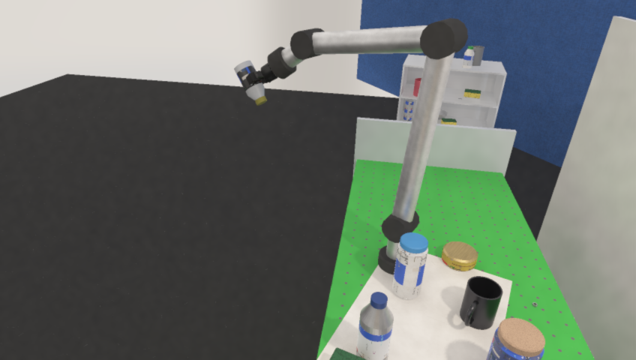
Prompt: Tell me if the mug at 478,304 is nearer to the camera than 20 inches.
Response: nope

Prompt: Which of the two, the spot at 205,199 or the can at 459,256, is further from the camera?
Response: the spot at 205,199

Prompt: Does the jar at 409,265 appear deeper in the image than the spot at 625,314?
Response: nope

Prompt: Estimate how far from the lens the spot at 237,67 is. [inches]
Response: about 42.2 inches

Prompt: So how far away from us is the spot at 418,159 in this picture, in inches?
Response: about 33.9 inches

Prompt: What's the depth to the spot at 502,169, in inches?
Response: about 59.4 inches

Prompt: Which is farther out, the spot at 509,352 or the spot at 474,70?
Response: the spot at 474,70

